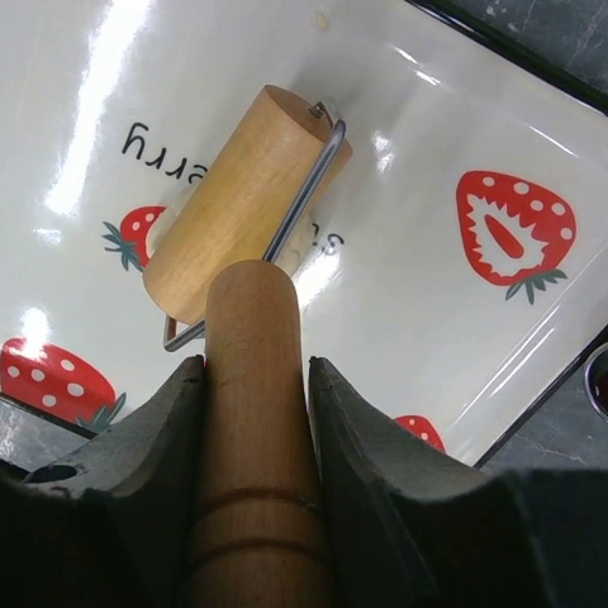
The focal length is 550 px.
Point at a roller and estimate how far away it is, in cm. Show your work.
Position in the image: (222, 231)
Edge pixels: (200, 182), (273, 232)
Apparent span = √((273 - 200)² + (232 - 182)²) = 88 px
True span ≈ 3.4 cm
Depth = focal length × true span / apparent span = 550 × 3.4 / 88 = 21.2 cm
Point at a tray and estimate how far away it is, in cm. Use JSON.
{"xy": [504, 215], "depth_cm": 23.6}
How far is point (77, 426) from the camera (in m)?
0.31
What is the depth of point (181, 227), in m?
0.21
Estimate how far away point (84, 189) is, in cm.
25.4
